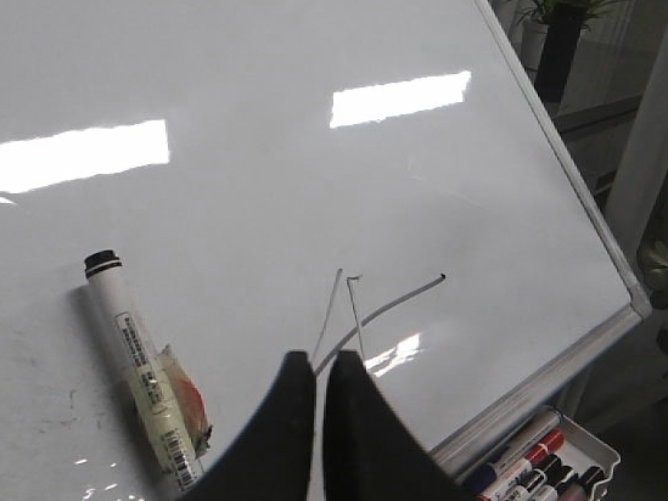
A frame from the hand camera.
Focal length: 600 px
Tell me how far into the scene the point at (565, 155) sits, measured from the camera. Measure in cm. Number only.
56.8
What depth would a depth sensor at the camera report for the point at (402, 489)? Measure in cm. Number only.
7.2
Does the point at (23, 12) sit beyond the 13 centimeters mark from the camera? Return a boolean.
True
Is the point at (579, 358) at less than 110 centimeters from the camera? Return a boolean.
True
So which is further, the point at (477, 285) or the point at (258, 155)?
point at (477, 285)
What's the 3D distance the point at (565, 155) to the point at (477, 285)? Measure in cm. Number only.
21.1
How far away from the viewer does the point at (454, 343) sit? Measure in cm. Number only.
39.9
